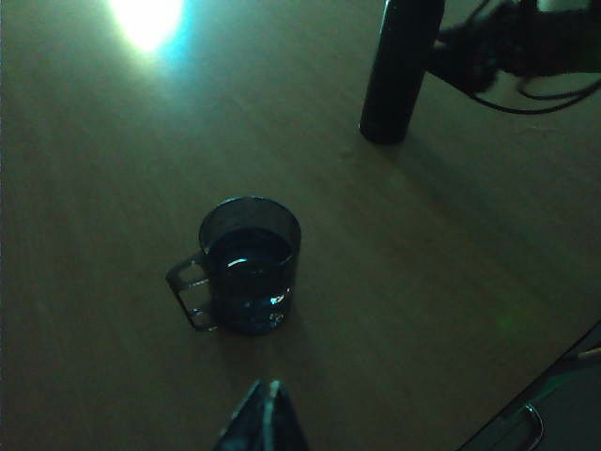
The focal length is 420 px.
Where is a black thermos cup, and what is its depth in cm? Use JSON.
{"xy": [394, 75], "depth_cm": 48.8}
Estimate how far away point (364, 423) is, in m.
0.33
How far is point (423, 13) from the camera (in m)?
0.44
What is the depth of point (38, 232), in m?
0.41
